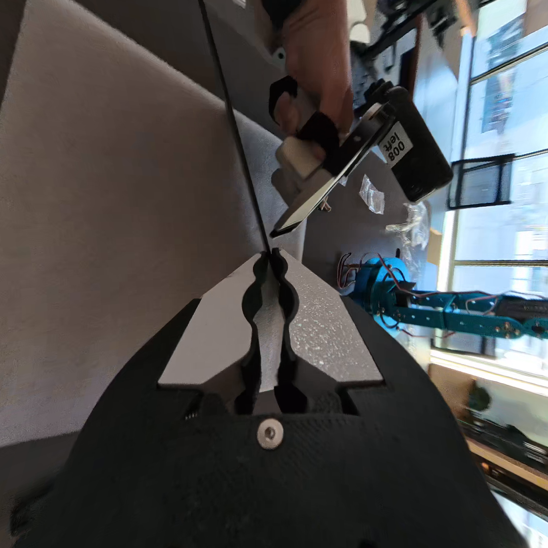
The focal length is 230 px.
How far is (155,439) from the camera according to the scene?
49 mm

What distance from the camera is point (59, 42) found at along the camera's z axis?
0.531 feet

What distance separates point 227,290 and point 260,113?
0.258m

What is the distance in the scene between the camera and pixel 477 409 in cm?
240.9

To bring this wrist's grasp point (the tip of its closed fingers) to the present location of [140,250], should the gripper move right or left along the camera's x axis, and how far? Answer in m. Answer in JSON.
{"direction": "left", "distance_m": 0.112}

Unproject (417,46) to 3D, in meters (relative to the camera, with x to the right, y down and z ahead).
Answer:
(0.875, -1.393, 1.406)

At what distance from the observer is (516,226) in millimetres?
2613

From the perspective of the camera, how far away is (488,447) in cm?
215.6

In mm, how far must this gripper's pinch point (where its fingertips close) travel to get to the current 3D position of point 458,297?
280

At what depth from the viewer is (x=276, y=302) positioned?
0.291 metres

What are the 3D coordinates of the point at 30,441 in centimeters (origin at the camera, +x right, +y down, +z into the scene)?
(-16.9, 11.7, 16.0)

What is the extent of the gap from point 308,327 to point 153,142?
212 millimetres

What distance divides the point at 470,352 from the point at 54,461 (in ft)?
8.371

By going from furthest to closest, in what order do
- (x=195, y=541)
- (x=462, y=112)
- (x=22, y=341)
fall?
(x=462, y=112), (x=22, y=341), (x=195, y=541)

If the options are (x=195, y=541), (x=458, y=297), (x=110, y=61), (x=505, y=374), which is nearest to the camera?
(x=195, y=541)

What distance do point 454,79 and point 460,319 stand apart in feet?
8.445

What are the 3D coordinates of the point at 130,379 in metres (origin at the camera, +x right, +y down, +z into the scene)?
(-0.041, 0.030, 0.065)

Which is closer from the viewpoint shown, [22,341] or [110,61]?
[22,341]

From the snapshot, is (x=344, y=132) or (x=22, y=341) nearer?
(x=22, y=341)

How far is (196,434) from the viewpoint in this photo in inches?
1.98

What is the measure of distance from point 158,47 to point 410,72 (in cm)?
188.5

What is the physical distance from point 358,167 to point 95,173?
373mm

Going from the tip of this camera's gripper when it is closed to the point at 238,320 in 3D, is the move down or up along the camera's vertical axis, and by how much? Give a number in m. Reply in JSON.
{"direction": "down", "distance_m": 0.030}

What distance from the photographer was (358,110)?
188.1cm

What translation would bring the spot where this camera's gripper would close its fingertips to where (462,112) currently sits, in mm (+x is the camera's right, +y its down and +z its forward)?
(2488, -2119, 2879)

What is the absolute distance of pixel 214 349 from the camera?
2.91 inches

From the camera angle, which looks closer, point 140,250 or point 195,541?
point 195,541
